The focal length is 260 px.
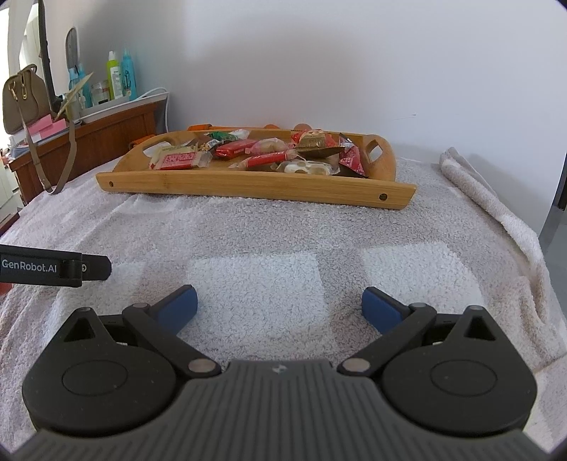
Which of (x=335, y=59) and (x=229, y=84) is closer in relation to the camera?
(x=335, y=59)

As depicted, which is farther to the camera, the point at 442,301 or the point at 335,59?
the point at 335,59

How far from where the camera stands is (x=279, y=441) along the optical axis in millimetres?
35

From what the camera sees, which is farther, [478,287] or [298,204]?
[298,204]

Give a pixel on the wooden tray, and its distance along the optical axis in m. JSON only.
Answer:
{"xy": [248, 186], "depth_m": 0.254}

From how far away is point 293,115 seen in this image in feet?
1.818

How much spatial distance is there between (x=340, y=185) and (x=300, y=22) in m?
0.436

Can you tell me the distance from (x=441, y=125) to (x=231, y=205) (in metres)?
0.409

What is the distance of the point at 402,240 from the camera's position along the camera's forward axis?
0.201m

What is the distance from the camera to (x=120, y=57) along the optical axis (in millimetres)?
643

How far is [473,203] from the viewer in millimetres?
263

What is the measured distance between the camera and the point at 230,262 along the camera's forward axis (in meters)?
0.185

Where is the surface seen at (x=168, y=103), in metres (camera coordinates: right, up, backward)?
(-0.362, 0.401, -0.735)

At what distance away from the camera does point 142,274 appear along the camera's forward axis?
0.573 ft

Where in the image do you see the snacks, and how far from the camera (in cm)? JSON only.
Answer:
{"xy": [269, 157], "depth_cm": 29.4}

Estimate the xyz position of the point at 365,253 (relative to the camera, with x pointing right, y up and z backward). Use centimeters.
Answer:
(6.3, -1.9, -18.9)

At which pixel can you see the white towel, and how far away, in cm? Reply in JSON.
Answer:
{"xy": [248, 231], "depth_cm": 21.6}

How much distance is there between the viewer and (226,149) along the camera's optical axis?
344 millimetres

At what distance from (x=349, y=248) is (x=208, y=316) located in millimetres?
113

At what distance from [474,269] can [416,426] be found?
179 mm
